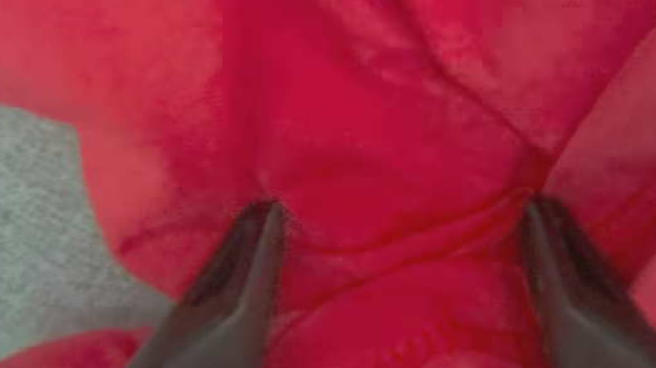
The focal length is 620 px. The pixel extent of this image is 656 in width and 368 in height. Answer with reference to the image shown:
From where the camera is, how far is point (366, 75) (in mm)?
93

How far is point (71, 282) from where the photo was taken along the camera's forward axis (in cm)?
8.6

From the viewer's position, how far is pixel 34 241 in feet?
0.28

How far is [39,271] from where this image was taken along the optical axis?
86 mm

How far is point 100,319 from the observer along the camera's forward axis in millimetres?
87

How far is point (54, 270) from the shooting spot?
8.6 centimetres

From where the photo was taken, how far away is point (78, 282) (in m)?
0.09

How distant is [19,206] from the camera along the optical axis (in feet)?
0.28
